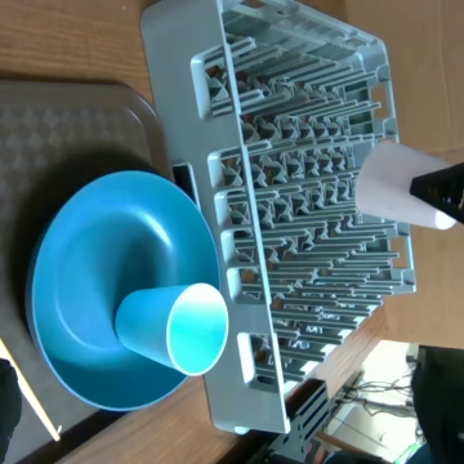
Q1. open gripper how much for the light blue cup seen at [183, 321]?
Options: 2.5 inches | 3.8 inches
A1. 2.5 inches

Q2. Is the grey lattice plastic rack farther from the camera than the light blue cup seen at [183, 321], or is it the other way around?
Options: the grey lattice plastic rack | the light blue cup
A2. the grey lattice plastic rack

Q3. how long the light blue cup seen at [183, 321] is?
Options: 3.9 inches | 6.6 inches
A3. 3.9 inches

